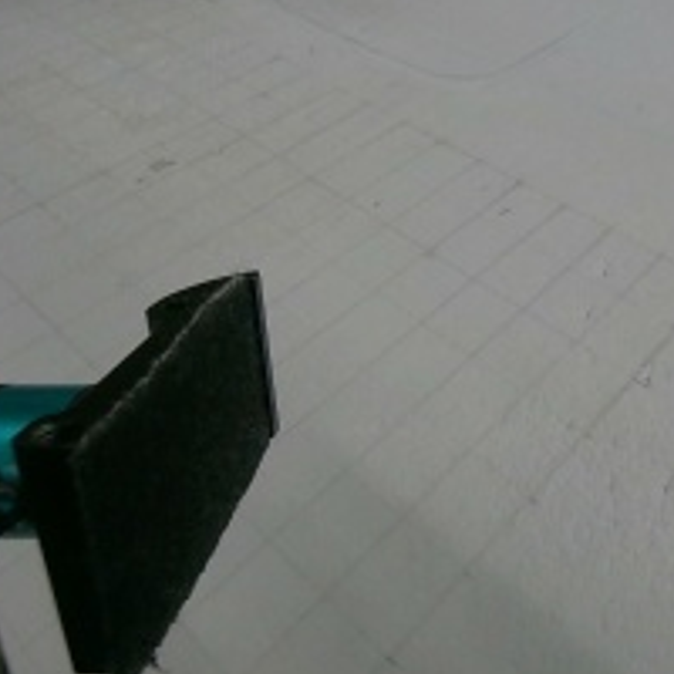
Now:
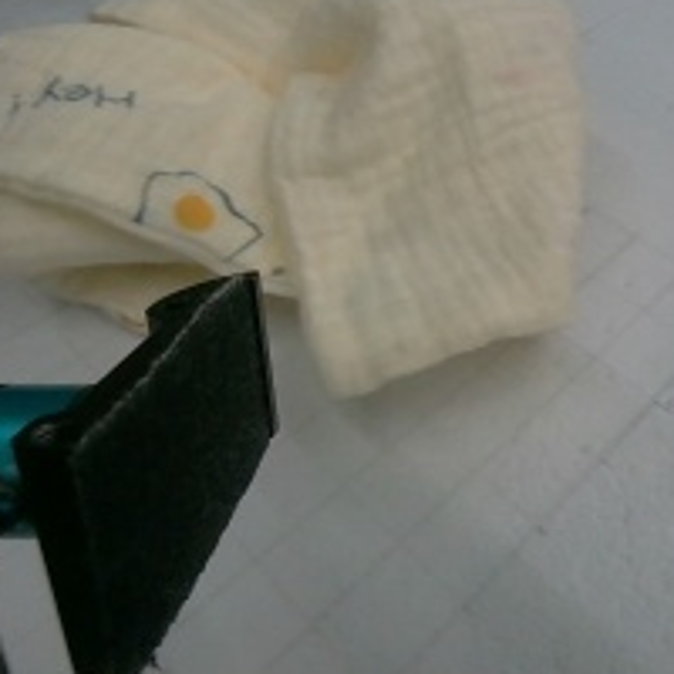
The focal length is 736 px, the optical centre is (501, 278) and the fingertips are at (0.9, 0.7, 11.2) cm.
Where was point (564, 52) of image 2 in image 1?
[534, 59]
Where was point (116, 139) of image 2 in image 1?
[101, 150]
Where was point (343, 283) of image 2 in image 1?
[332, 279]
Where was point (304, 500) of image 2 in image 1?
[309, 483]
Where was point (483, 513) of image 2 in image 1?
[479, 487]
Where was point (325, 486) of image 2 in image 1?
[328, 471]
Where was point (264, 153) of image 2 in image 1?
[246, 160]
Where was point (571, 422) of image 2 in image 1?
[556, 401]
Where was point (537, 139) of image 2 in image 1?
[510, 141]
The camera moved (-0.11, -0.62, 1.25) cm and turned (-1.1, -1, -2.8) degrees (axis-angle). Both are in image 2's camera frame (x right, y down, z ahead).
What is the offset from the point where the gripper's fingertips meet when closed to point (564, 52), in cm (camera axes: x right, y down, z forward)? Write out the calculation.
Match in image 1: (534, 59)
Lens distortion: small
Without the rotation = (534, 59) rotated by (1.1, 1, 2.8) degrees = (558, 45)
Parallax in y = 45 − 52 = -7 px, too small to triangulate
Depth ≈ 20.6 cm
Right of the camera = (x − centre x) × depth ÷ focal length = (564 − 501) × 20.6 ÷ 736 = 1.8 cm
Down from the camera = (y − centre y) × depth ÷ focal length = (52 − 278) × 20.6 ÷ 736 = -6.3 cm
From the fingertips = (right, down, depth) − fingertips = (1.8, -6.3, 20.6) − (0.9, 0.7, 11.2) = (0.9, -7.0, 9.4) cm
Would the fingertips close on that exact spot? no
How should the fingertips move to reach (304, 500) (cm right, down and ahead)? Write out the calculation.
Match in image 1: (309, 483)
Lens distortion: small
Without the rotation = (309, 483) rotated by (1.1, 1, 2.8) degrees = (314, 458)
Parallax in y = 458 − 500 = -42 px
Pixels from centre = 458 − 278 = 180 px
Depth = (focal length × move down − pixels from centre × move ahead) ÷ parallax = (736 × (-0.62) − 180 × 1.25) ÷ (-42) = (-456.32 − 225) ÷ (-42) = -681.32 ÷ (-42) = 16.2 cm
Right of the camera = (x − centre x) × depth ÷ focal length = (304 − 501) × 16.2 ÷ 736 = -4.3 cm
Down from the camera = (y − centre y) × depth ÷ focal length = (500 − 278) × 16.2 ÷ 736 = 4.9 cm
From the fingertips = (right, down, depth) − fingertips = (-4.3, 4.9, 16.2) − (0.9, 0.7, 11.2) = (-5.2, 4.2, 5.0) cm
Would the fingertips close on that exact spot? no
